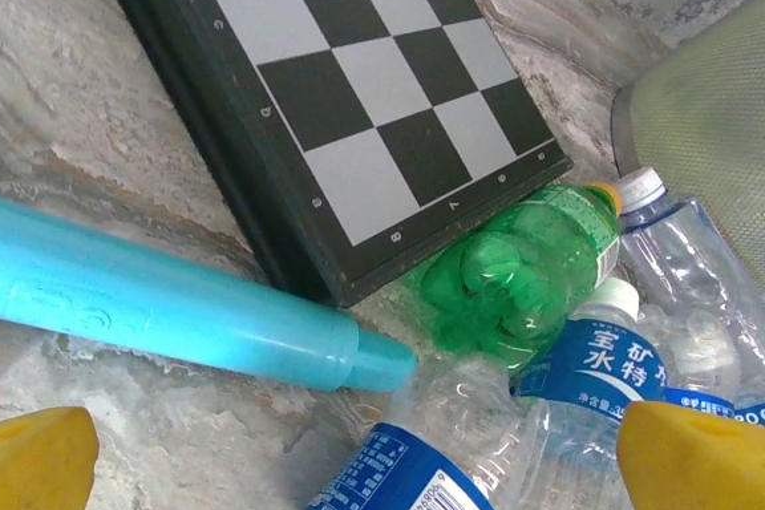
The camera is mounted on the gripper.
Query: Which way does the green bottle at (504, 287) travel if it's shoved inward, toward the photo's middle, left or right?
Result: Left
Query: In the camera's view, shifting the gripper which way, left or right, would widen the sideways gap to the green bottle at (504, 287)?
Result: Left
